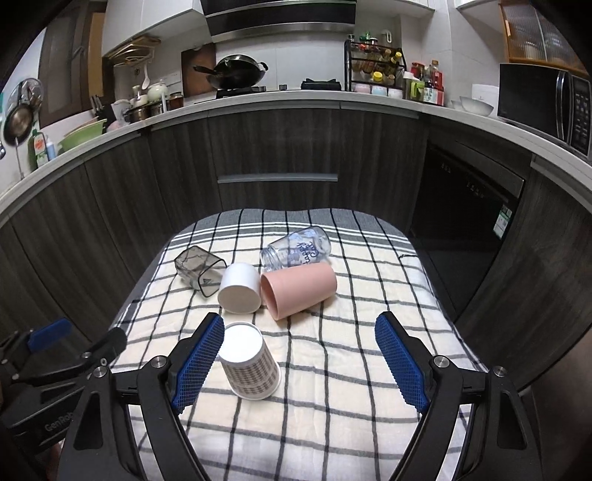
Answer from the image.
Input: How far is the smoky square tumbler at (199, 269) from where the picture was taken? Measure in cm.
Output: Its depth is about 36.6 cm.
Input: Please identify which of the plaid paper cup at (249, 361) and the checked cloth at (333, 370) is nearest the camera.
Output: I'd say the plaid paper cup.
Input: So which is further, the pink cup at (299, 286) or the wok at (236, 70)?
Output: The wok is the more distant one.
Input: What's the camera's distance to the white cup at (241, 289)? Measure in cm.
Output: 32.7 cm.
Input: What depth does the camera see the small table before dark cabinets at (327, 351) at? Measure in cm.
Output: It's 30.4 cm away.
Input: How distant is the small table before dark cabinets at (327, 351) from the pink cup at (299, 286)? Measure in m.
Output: My estimate is 0.103 m.
